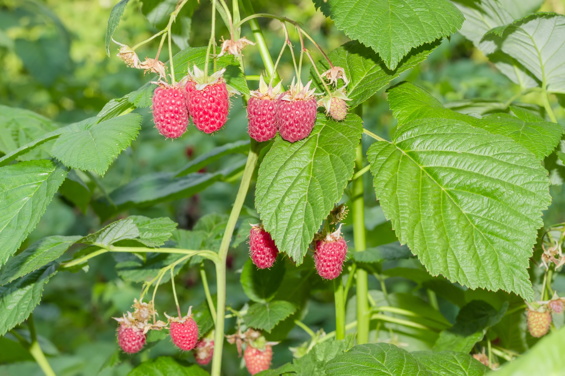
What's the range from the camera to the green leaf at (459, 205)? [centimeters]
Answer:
~29.8 centimeters
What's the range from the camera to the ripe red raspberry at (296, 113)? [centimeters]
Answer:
~29.3 centimeters
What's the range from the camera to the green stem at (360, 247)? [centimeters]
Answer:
~38.1 centimeters
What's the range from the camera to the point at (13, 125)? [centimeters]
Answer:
~44.7 centimeters
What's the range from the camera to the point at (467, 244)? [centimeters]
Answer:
~29.3 centimeters
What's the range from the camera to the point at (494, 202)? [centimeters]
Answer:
~29.5 centimeters
